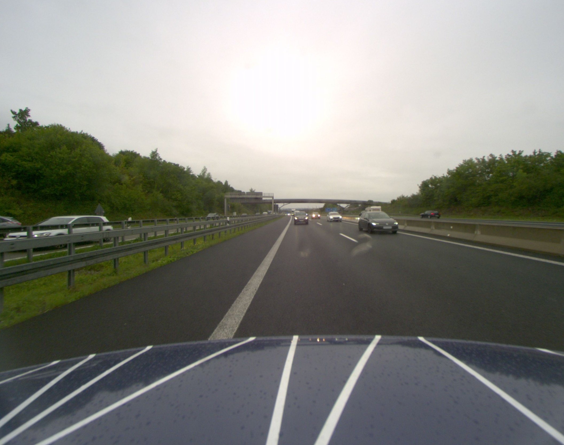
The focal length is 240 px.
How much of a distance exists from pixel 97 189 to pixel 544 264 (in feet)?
134

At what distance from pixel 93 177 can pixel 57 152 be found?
13.5 ft

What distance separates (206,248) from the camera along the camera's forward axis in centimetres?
1187

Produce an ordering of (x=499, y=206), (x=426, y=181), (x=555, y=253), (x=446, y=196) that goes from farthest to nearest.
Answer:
(x=426, y=181), (x=446, y=196), (x=499, y=206), (x=555, y=253)

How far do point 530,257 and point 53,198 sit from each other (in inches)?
1666

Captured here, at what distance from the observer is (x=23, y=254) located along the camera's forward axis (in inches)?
183

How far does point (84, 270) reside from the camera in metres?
5.63

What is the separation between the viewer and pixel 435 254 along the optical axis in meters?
8.38

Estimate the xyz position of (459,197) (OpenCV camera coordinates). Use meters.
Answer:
(34.32, -4.83, 44.83)

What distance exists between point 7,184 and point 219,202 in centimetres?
4888

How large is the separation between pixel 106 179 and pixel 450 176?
58.3 m

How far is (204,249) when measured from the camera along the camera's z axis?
1195cm

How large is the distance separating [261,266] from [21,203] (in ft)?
110

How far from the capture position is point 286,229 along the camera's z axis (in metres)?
22.5

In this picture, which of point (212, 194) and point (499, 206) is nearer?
point (499, 206)

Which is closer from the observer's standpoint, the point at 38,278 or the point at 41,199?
the point at 38,278

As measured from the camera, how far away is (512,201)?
33757 mm

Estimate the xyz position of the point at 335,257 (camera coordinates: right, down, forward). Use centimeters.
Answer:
(194, 124, 867)

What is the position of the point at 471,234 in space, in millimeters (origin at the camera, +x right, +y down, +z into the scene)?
(8560, 556, 10474)

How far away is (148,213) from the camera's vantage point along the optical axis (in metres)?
45.0

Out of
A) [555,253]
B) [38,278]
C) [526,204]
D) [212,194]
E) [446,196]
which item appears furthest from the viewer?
[212,194]

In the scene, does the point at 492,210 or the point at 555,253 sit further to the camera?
the point at 492,210

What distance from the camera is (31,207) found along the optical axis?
91.9 feet
